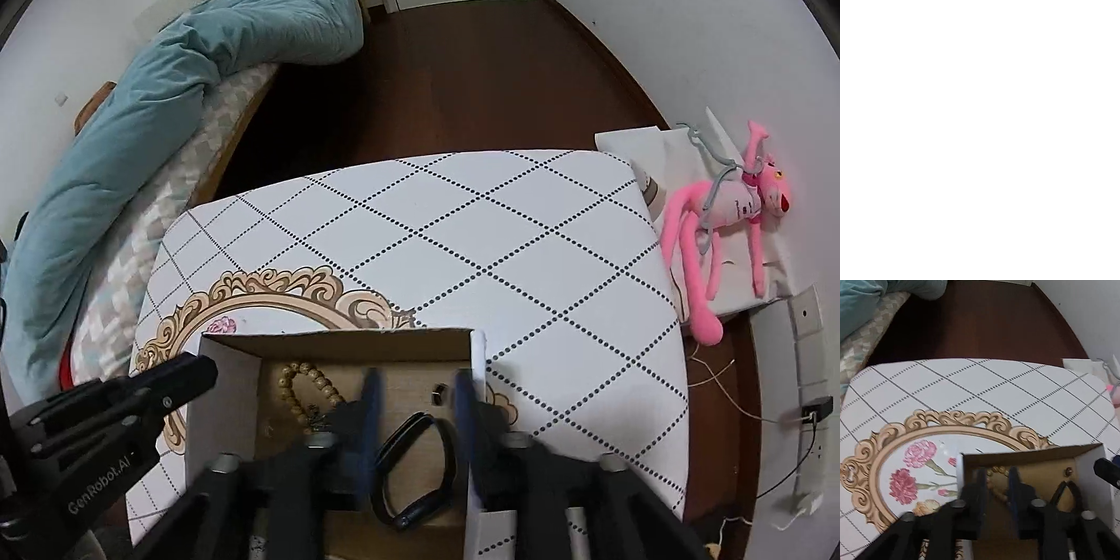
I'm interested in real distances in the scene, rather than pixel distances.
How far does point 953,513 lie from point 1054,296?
5.834 feet

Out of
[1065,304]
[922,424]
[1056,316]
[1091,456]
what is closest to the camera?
[1091,456]

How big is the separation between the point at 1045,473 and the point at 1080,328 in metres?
1.199

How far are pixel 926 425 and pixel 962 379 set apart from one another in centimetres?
9.5

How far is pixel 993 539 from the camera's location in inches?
6.74

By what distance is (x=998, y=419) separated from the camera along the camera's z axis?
0.241 meters

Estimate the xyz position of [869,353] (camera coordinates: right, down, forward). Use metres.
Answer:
(-0.294, -0.177, 0.333)

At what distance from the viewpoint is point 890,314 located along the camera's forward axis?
16.01 inches

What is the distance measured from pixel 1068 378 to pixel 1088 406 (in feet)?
0.228

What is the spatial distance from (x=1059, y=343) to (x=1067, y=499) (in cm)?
118.2

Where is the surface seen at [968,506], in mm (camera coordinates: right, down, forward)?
(-6, 42, 72)

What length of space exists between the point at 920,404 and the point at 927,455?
0.080 metres

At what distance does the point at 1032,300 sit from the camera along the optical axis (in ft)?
4.302

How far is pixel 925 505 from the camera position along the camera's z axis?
0.607 ft

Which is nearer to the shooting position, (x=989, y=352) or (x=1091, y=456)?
(x=1091, y=456)

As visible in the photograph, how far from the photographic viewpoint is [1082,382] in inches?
11.48

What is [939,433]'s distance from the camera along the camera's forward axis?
227mm

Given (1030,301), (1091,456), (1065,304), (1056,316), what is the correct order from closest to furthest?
(1091,456) → (1065,304) → (1056,316) → (1030,301)

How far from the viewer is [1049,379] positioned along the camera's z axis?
0.283 meters

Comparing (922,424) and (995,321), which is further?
(995,321)

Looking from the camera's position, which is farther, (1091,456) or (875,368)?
(875,368)

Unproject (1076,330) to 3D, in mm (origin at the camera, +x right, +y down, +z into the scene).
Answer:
(705, -694, 953)

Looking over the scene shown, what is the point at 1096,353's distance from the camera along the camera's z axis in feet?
2.602
